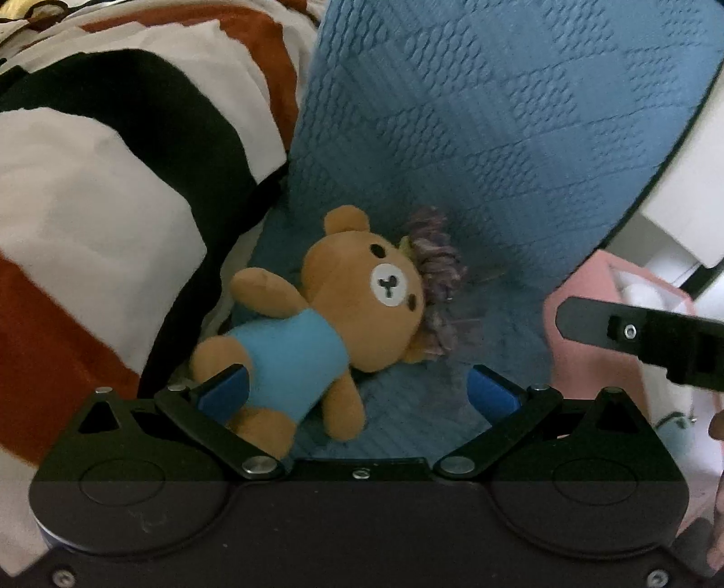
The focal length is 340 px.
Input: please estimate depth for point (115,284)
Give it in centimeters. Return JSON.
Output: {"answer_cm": 16.2}
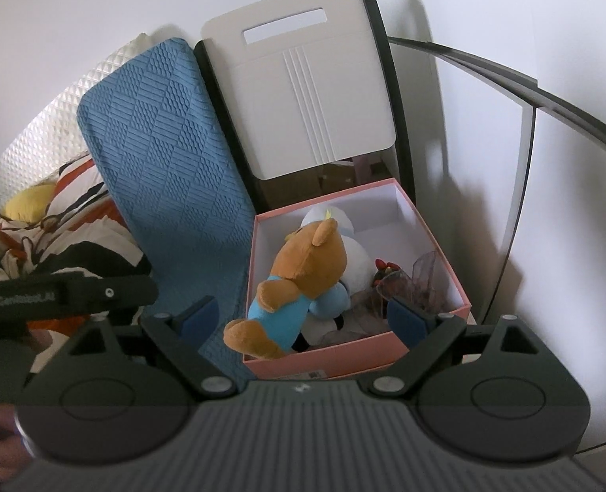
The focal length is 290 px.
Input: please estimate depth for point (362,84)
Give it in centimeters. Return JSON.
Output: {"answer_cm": 44.8}
